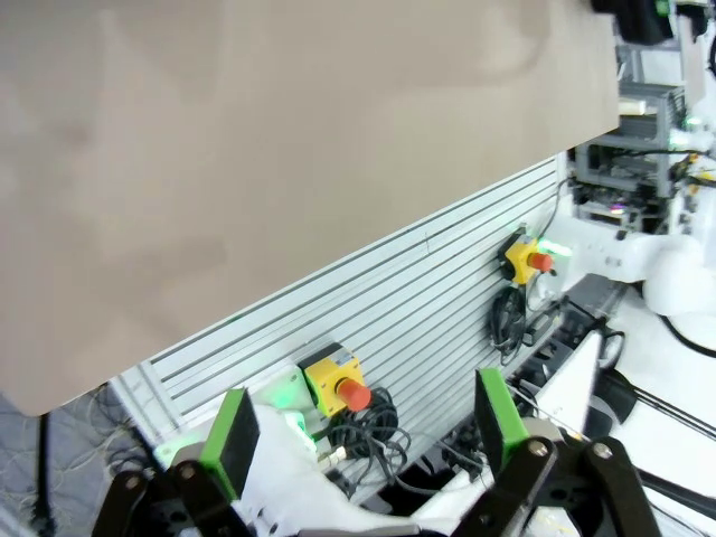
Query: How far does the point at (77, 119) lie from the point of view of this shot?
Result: 0.227 meters
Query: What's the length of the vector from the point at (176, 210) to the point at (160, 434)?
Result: 0.346 meters
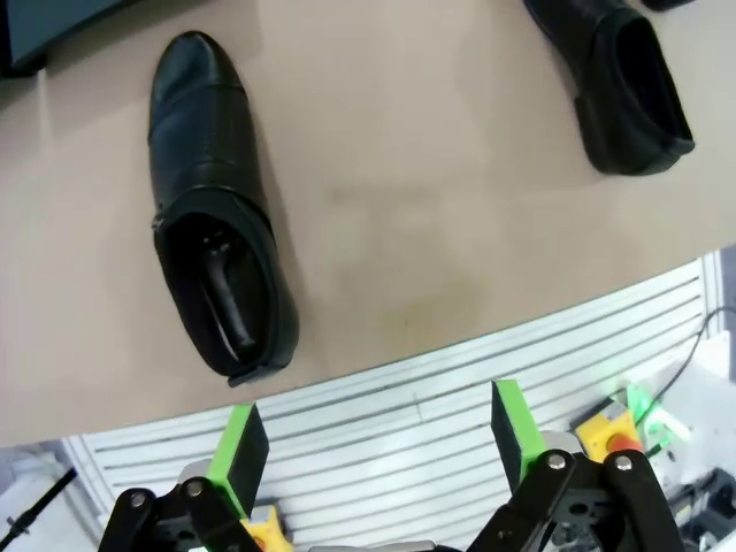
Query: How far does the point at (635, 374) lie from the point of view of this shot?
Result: 0.517 meters
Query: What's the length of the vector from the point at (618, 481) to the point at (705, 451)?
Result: 0.545 meters
